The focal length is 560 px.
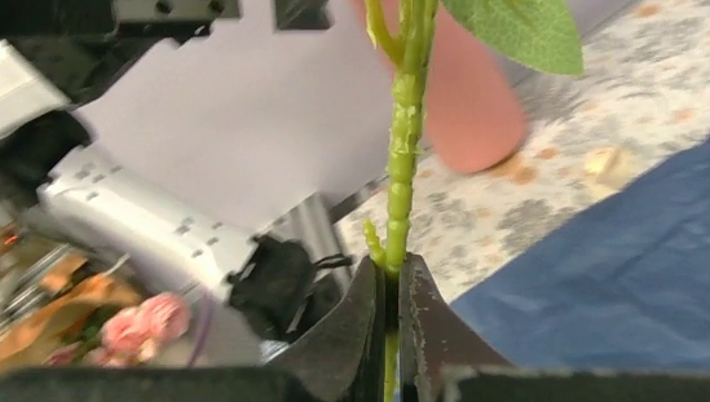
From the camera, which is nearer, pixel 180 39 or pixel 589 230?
pixel 180 39

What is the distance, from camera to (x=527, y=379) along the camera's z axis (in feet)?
0.11

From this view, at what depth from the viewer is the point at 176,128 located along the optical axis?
79.6 cm

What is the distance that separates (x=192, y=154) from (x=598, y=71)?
0.56 meters

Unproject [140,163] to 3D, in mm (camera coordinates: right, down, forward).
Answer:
(-302, -53, 814)

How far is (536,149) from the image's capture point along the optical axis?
0.65 meters

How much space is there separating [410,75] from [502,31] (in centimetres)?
2.1

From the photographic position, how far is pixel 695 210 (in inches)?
17.95

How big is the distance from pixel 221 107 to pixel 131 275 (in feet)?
0.95

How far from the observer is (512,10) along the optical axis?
110 mm

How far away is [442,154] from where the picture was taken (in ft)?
2.25

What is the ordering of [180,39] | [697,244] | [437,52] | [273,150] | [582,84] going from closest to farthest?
[180,39]
[697,244]
[437,52]
[582,84]
[273,150]

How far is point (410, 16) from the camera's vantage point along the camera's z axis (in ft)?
0.36

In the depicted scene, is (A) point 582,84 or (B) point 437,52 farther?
(A) point 582,84

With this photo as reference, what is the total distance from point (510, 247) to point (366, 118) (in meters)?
0.35

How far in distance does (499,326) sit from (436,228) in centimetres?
18.4

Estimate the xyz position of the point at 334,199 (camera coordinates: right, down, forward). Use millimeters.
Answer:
(-31, -2, 894)

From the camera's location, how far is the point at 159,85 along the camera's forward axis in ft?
2.50

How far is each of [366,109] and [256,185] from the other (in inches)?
8.02

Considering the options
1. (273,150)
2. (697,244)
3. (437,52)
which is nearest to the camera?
(697,244)

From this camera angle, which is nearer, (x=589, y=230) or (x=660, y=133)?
(x=589, y=230)

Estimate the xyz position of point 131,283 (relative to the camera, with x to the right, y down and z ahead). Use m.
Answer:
(-0.334, 0.124, 0.865)

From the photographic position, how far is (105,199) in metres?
0.54
